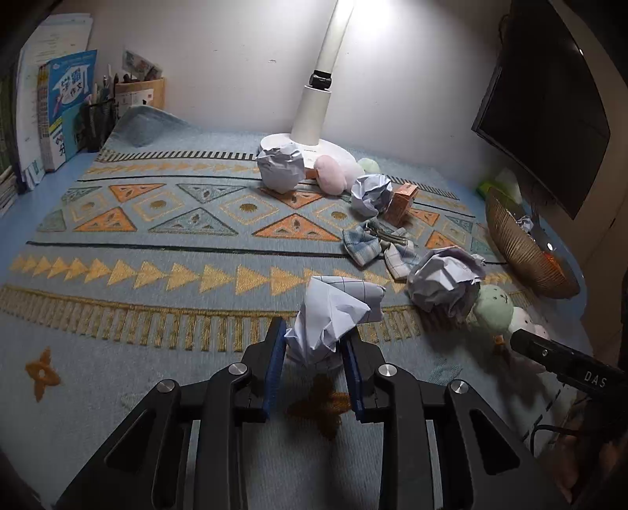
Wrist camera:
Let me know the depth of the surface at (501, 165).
20.2 inches
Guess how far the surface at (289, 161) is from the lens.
9.3 inches
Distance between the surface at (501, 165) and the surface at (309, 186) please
25.2 inches
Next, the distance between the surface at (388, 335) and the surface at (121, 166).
15.3 inches
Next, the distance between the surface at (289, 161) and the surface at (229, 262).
5.0 inches
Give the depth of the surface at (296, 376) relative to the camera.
5.2 inches
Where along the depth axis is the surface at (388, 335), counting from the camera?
6.6 inches
